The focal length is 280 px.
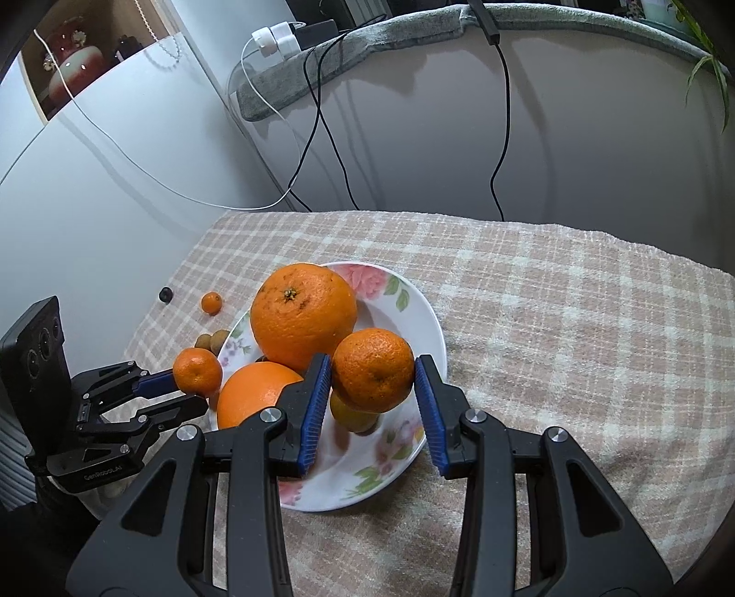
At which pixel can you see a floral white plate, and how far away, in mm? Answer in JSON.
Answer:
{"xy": [414, 322], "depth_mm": 175}

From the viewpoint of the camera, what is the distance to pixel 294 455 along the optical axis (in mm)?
66

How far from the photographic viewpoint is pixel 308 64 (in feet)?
0.997

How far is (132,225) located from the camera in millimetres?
343

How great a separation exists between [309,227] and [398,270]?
14.2 centimetres

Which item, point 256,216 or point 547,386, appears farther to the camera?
point 256,216

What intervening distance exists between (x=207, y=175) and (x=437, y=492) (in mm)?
580

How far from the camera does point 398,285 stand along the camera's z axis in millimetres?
190

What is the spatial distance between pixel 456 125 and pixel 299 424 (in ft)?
1.222

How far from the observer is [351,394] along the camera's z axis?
0.113 m

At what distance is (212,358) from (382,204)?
41.4 cm

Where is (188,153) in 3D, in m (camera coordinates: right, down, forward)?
(-0.335, -0.252, 0.399)

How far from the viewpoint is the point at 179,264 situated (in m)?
0.438

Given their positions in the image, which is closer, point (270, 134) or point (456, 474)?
point (456, 474)

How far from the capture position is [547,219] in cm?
35.2

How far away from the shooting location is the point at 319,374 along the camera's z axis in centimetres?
10.4

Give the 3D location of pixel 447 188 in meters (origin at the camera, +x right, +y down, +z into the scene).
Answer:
(0.120, -0.157, 0.407)

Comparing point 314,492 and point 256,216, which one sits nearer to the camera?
point 314,492
